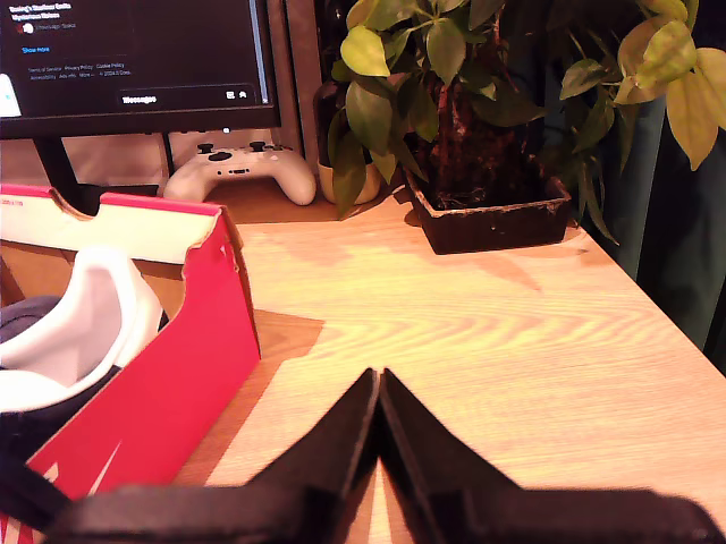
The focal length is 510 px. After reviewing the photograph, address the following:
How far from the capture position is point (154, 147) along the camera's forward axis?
1.992ft

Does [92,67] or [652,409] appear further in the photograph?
[92,67]

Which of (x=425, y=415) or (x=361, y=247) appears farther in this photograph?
(x=361, y=247)

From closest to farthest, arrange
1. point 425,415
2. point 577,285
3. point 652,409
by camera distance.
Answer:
point 425,415 → point 652,409 → point 577,285

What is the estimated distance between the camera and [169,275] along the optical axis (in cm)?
31.1

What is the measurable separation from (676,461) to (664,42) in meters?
0.244

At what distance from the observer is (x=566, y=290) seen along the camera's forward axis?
0.396 m

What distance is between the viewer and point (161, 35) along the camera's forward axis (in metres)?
0.400

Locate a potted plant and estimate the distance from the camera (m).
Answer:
(487,149), 0.484 m

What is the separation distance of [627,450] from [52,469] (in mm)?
265

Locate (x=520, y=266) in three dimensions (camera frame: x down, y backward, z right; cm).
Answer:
(-0.4, -42.9, 12.5)

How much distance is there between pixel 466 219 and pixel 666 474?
23.8cm

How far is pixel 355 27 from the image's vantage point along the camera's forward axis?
395 millimetres

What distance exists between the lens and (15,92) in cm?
42.7

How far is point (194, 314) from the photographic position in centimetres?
27.4

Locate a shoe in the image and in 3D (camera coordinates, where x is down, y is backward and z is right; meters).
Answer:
[81,329], at (0.029, -0.261, -0.145)

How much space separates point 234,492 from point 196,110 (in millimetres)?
421

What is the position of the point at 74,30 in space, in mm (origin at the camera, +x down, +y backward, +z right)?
(-189, -402, -229)

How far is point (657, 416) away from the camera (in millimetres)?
288

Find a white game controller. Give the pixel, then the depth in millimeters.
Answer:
(238,170), 563 millimeters
